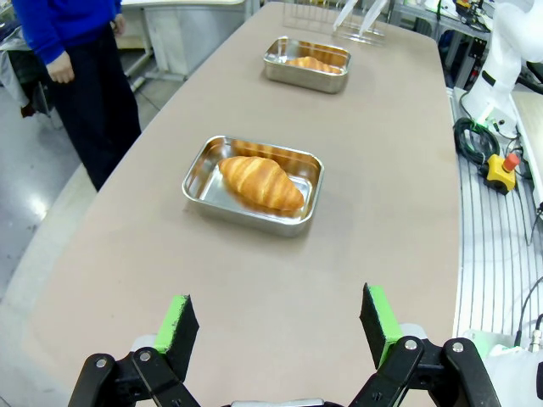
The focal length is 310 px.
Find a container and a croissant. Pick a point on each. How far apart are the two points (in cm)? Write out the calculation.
Container: pixel (206, 190), depth ≈ 47.5 cm
Croissant: pixel (257, 178), depth ≈ 43.6 cm
Gap in the image plane ≈ 8.3 cm
Depth gap = 47.5 − 43.6 = 3.9 cm
Straight-line distance = √(gap in the image plane² + depth gap²) = √(8.3² + 3.9²) = 9.2 cm
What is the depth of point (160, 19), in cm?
173.2
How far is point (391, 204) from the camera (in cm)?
47.1
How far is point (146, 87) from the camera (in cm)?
207.7
